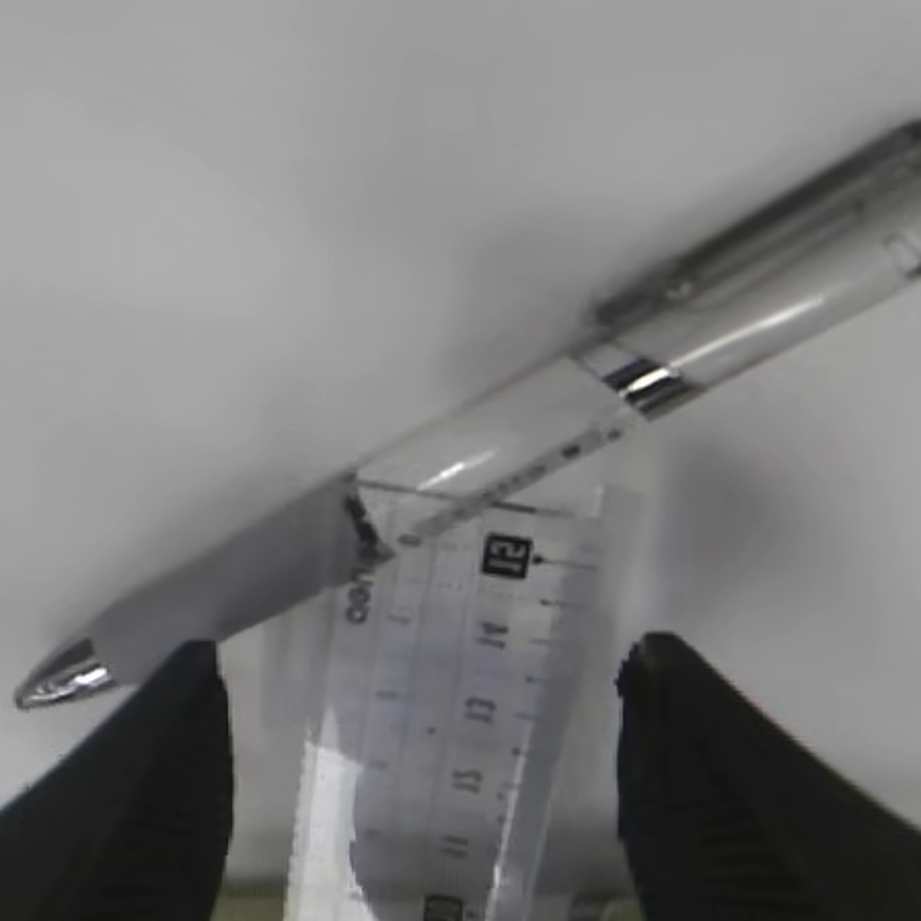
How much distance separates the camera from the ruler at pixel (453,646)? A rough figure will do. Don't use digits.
five inches
